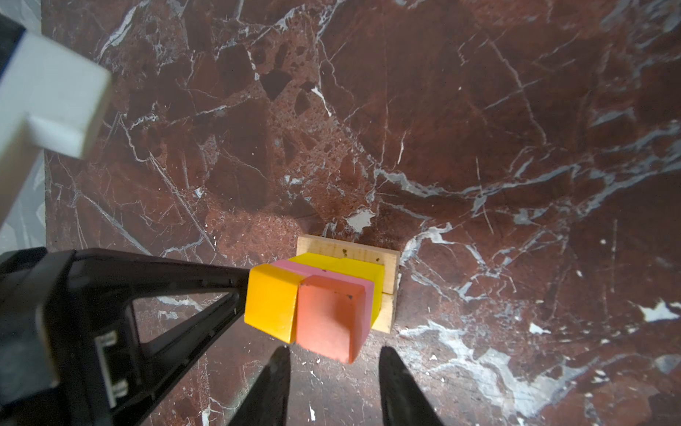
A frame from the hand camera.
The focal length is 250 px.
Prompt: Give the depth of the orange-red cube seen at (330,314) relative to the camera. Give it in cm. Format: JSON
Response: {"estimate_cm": 11.2}

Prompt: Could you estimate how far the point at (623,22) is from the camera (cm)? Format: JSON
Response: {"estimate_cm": 12.9}

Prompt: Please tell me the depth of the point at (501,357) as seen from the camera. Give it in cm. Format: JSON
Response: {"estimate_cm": 15.3}

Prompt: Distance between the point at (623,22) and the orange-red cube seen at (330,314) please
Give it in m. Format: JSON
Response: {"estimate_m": 0.195}

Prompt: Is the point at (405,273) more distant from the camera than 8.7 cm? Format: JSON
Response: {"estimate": true}

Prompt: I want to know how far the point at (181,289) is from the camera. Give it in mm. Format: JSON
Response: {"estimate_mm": 110}

